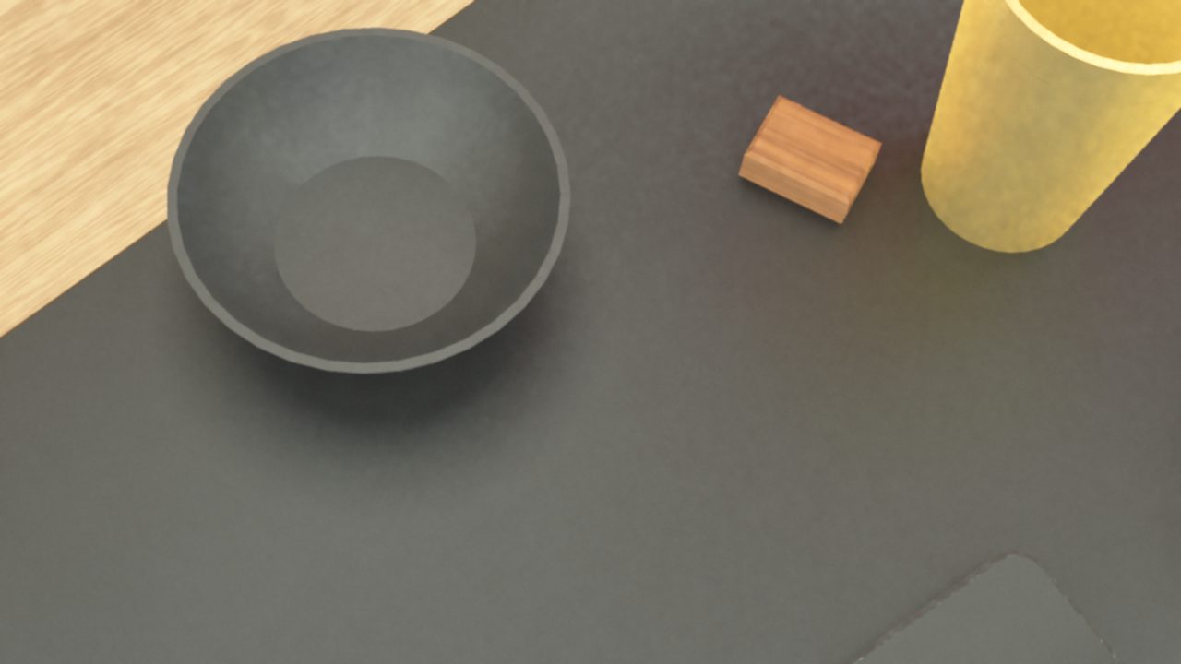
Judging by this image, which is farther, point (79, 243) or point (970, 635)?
point (79, 243)

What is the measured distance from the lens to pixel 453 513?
18.86 inches

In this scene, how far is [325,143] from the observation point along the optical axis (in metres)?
0.52

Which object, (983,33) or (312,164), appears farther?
(312,164)

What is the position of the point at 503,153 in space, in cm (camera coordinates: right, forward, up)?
(-2.7, 51.3, 5.5)

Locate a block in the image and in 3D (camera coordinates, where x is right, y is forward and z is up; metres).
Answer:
[809, 159], at (0.069, 0.522, 0.054)

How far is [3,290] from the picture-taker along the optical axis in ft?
2.79

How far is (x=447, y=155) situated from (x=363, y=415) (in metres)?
0.09

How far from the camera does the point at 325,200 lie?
517 mm

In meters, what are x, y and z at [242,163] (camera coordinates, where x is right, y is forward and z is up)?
(-0.106, 0.507, 0.051)

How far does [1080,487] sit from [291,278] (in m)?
0.24

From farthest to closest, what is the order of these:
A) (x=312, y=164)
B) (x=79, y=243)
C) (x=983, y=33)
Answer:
(x=79, y=243) > (x=312, y=164) > (x=983, y=33)

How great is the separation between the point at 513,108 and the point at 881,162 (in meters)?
0.12

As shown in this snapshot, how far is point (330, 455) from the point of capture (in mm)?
484

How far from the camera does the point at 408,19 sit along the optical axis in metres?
0.96

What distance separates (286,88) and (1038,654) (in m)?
0.28

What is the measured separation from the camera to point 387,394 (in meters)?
0.49

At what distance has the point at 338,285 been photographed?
0.50 meters
